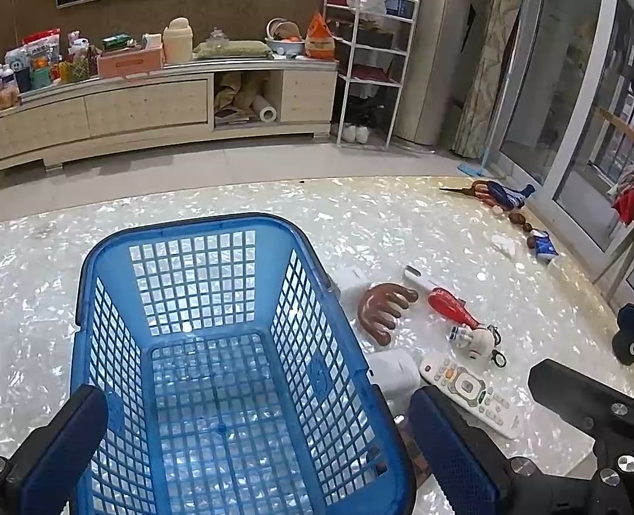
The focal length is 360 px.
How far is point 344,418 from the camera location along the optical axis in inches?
9.02

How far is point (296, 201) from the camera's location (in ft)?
1.929

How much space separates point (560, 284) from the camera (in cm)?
55.0

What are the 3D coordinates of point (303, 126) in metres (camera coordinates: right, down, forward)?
(-0.057, -0.678, 1.790)

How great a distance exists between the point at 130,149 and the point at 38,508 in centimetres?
175.2

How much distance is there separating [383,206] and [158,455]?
1.671ft

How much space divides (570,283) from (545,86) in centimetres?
211.6

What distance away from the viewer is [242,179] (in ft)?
4.845

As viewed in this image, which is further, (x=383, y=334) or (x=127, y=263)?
(x=383, y=334)

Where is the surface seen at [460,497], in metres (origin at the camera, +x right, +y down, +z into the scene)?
(0.040, 0.060, 0.074)

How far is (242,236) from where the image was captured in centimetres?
31.7

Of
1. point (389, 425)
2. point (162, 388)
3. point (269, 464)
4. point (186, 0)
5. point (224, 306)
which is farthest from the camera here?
point (186, 0)

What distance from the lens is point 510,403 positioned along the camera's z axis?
36.3 centimetres

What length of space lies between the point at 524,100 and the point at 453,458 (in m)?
2.528

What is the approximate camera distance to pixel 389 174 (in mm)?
1715

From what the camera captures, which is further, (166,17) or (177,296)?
(166,17)

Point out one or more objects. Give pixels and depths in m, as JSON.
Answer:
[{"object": "brown wooden massager", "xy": [384, 307], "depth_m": 0.425}, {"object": "white remote", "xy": [472, 392], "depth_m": 0.339}]

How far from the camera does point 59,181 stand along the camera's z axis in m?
1.317
